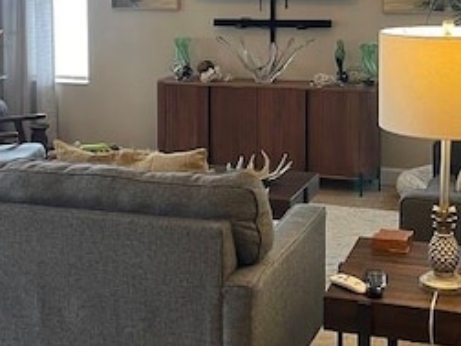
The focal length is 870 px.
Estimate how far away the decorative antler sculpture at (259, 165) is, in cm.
418.8
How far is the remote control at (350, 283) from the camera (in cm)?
235.0
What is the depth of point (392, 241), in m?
2.62
